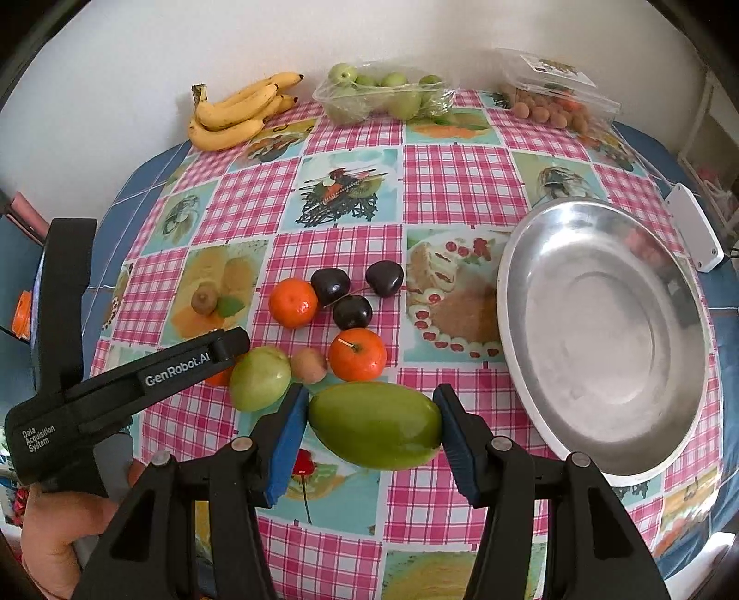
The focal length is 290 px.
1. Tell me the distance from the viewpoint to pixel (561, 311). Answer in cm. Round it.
Its depth is about 18 cm.
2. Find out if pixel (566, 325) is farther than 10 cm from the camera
Yep
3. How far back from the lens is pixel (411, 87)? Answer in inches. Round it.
Depth: 10 in.
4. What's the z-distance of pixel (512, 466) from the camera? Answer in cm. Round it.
Pixel (512, 466) sits about 6 cm away.
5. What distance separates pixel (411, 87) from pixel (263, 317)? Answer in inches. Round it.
Straight line: 12 in.
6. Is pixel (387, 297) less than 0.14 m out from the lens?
Nope
